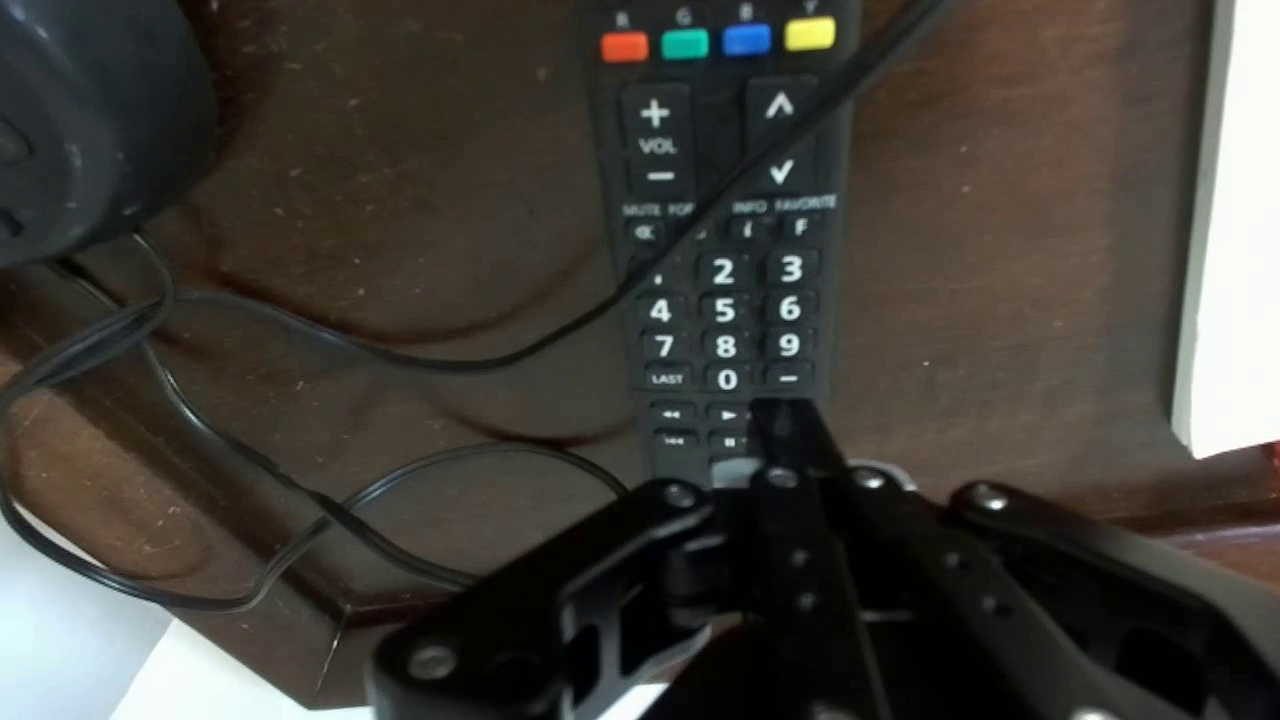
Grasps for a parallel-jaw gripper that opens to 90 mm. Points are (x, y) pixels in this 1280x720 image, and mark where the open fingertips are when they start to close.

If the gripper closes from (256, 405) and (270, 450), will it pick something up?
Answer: Yes

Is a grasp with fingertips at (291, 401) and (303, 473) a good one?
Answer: No

